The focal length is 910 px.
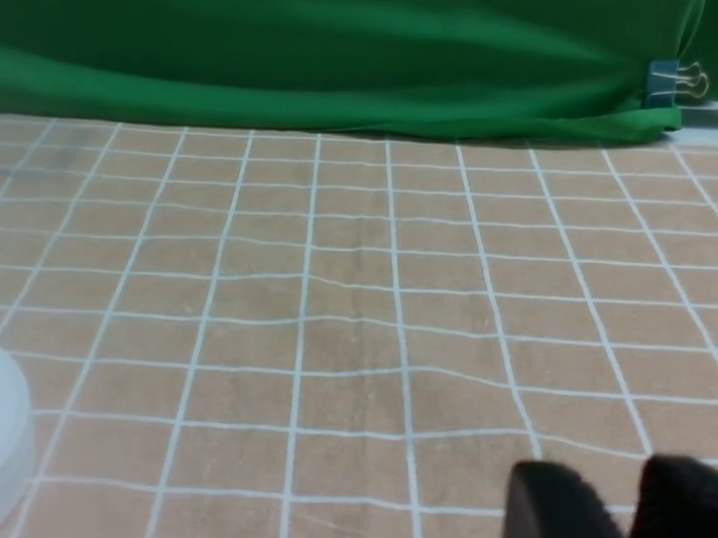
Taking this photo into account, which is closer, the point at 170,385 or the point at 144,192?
the point at 170,385

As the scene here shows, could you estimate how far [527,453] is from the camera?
14.66 inches

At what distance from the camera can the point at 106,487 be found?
338 mm

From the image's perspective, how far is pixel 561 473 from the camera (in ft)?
0.349

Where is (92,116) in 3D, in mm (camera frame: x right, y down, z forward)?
(-192, -110, 647)

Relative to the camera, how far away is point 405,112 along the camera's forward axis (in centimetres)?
65.4

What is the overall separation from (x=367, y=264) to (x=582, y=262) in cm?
11.7

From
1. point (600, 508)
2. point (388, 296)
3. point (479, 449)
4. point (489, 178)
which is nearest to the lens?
point (600, 508)

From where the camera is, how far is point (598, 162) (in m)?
0.630

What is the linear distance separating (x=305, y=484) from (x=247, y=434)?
0.036 metres

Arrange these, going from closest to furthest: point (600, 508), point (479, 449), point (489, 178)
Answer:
1. point (600, 508)
2. point (479, 449)
3. point (489, 178)

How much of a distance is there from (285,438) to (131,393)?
0.073 metres

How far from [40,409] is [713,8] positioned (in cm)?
51.4

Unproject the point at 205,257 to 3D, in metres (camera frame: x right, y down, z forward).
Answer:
(-0.083, -0.006, 0.491)

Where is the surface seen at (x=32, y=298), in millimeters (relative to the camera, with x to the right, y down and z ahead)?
(-163, 15, 447)

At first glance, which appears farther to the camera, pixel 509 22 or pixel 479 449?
pixel 509 22

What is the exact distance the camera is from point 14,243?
0.492 metres

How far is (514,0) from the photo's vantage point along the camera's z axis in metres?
0.627

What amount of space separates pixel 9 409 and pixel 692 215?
16.27 inches

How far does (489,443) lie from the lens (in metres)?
0.377

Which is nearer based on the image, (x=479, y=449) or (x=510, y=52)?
(x=479, y=449)

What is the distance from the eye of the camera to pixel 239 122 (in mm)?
651

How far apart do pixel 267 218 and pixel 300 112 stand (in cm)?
14.2
